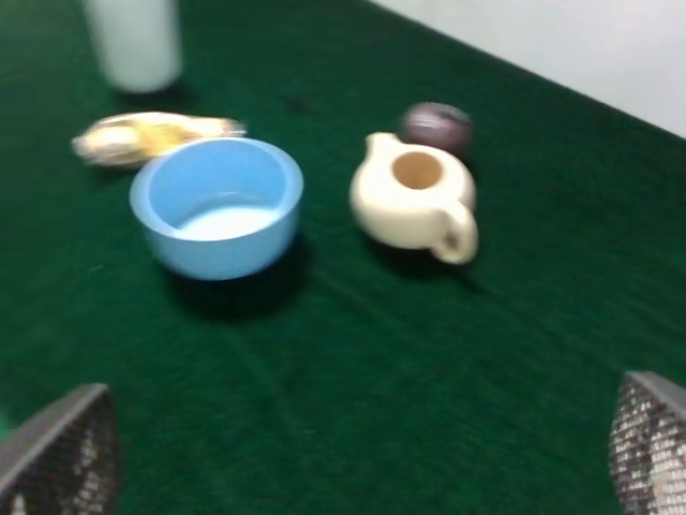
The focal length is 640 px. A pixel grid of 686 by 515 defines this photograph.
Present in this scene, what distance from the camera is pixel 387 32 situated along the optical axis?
2.474ft

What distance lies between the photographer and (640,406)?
11.1cm

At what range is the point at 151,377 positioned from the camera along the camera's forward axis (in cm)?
43.0

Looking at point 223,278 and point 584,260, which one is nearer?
point 223,278

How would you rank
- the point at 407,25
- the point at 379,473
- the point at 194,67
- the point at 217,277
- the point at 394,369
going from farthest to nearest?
the point at 407,25, the point at 194,67, the point at 217,277, the point at 394,369, the point at 379,473

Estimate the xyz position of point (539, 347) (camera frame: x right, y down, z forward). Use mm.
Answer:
(139, 60, 453)

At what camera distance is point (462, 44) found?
73.9 centimetres

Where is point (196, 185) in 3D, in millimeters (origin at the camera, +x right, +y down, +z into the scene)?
(-118, -62, 527)

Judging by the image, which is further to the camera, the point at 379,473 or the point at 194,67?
the point at 194,67

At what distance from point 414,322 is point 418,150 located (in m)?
0.14

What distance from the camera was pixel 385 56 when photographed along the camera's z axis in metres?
0.72

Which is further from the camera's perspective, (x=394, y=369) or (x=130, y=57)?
(x=130, y=57)

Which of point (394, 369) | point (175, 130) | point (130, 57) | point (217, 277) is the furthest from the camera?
point (130, 57)

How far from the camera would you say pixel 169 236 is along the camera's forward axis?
44.9 cm

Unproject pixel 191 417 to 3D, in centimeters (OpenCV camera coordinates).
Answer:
(-9.4, 9.9, 41.0)

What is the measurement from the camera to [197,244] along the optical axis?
44.3cm

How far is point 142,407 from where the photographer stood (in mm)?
415

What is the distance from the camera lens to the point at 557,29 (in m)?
0.66

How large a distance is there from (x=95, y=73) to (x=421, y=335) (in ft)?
1.50

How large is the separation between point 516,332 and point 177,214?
0.28 meters

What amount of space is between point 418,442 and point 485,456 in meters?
0.04

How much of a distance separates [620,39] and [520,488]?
0.45 m

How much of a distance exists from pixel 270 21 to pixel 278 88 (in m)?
0.14
